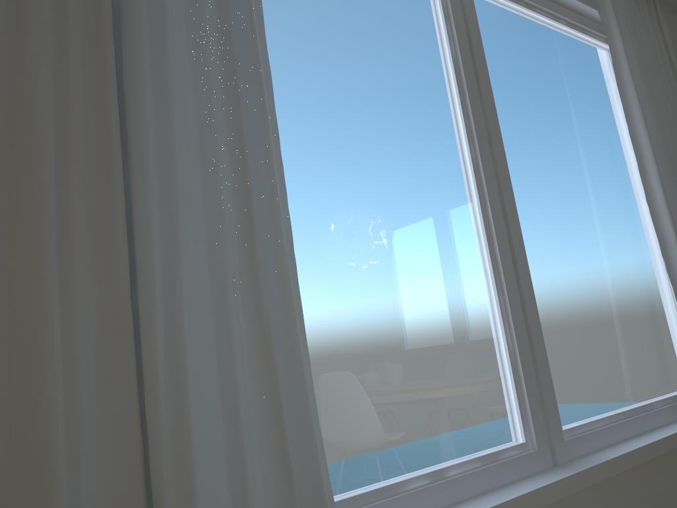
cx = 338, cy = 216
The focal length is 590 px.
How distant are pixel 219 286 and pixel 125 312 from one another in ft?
0.60

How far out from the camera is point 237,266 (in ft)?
3.92

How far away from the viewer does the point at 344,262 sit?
5.29 feet

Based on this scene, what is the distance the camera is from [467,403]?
1754 millimetres

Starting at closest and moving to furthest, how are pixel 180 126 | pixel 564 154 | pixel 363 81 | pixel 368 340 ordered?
1. pixel 180 126
2. pixel 368 340
3. pixel 363 81
4. pixel 564 154

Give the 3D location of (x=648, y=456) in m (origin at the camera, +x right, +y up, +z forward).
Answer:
(1.06, -0.82, 2.01)

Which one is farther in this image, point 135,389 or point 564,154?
point 564,154

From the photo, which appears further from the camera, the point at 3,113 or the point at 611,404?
the point at 611,404

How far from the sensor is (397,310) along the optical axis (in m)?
1.68

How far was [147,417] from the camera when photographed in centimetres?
101

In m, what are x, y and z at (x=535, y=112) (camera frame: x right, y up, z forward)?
(0.82, 0.44, 2.45)

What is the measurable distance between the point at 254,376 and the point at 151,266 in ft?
0.96

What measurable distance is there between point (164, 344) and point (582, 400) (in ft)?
5.42

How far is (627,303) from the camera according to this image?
2.49 m

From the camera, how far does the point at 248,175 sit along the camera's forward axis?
1.26 metres

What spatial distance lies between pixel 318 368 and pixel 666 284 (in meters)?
2.05

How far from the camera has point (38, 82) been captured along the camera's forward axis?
106 cm

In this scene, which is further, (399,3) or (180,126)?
(399,3)

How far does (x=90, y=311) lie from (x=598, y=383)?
1.89 metres

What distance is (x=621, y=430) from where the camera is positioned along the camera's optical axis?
7.04ft

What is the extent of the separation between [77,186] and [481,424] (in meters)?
1.33

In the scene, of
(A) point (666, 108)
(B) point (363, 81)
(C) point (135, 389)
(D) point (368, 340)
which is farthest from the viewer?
(A) point (666, 108)

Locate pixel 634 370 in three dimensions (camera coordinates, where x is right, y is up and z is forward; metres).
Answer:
(1.20, -0.62, 2.38)
